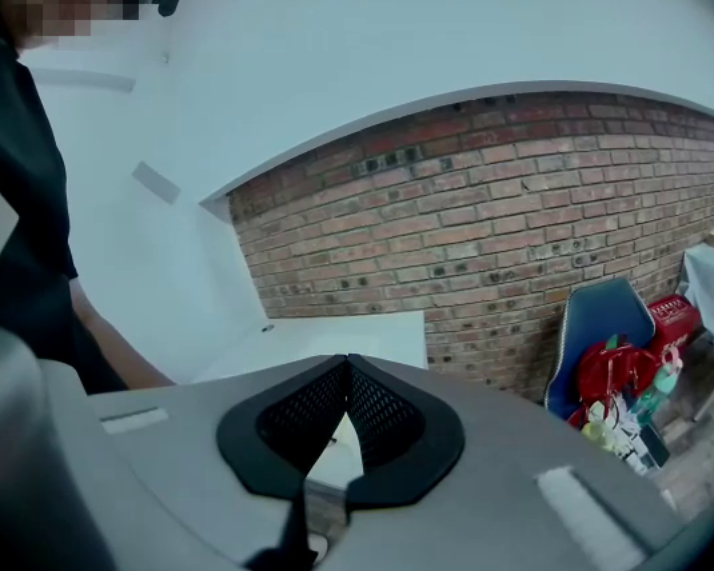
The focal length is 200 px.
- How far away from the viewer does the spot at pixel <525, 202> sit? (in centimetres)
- 51.7 centimetres
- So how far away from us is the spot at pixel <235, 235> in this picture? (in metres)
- 0.897 metres
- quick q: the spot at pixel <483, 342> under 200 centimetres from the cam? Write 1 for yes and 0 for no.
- 1
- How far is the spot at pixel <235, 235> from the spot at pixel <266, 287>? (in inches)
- 12.2 inches
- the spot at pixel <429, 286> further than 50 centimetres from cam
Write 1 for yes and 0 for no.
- 1
